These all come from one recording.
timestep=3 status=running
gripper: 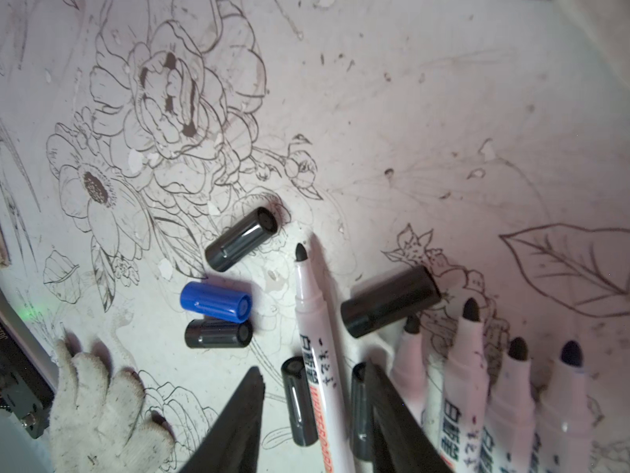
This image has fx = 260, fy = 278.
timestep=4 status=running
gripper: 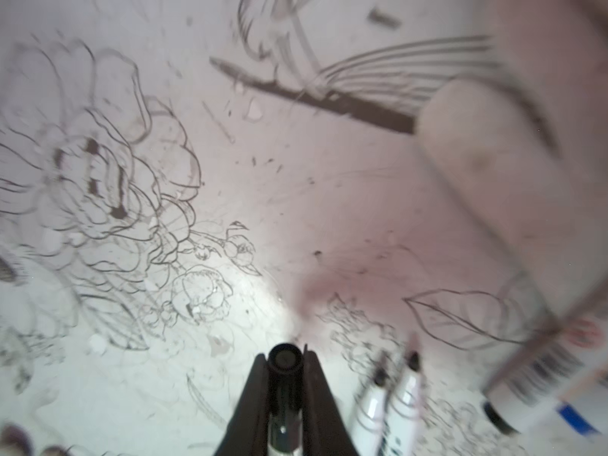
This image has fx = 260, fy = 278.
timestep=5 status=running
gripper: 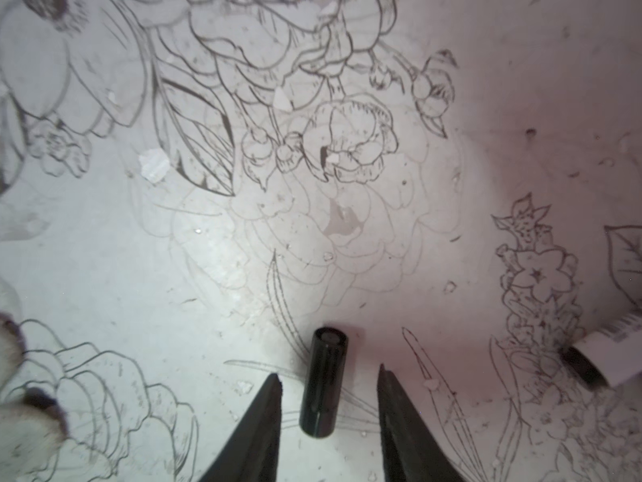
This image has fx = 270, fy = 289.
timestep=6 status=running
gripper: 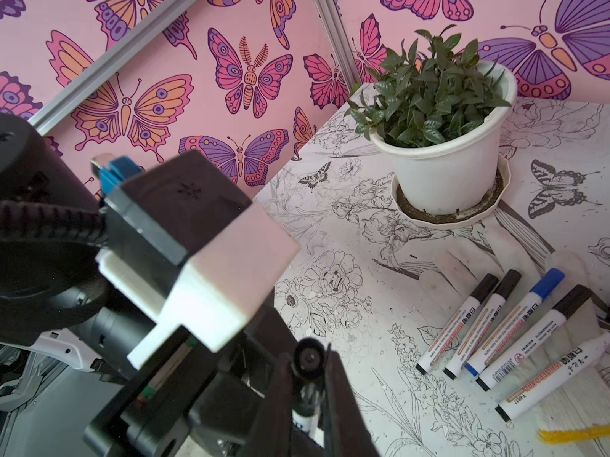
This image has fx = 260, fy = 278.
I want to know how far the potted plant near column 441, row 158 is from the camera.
29.8 cm
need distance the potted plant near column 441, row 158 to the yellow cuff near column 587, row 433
26.2 cm
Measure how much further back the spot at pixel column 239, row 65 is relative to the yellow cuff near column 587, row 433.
39.9 cm
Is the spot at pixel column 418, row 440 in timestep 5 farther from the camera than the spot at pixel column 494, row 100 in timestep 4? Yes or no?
no
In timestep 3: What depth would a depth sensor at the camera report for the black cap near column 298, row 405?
12.1 cm
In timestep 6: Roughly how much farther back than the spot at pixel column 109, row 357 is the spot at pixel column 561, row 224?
18.1 cm
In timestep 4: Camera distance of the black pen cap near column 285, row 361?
8.5 cm
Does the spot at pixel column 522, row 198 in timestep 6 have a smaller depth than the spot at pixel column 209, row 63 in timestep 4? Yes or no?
no
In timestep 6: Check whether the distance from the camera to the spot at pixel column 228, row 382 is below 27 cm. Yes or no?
yes
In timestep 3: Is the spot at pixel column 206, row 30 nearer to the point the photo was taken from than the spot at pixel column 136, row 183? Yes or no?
yes
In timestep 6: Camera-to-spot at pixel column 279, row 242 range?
7.8 cm
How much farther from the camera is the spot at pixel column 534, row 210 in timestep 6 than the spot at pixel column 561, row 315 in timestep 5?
24.0 cm
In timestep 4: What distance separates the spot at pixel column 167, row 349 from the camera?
13.0 cm
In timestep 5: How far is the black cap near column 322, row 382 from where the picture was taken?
9.8 cm
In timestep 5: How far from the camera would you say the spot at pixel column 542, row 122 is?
8.6 cm
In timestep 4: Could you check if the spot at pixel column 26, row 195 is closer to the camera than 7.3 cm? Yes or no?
no
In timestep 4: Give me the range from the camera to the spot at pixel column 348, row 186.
10.2 cm
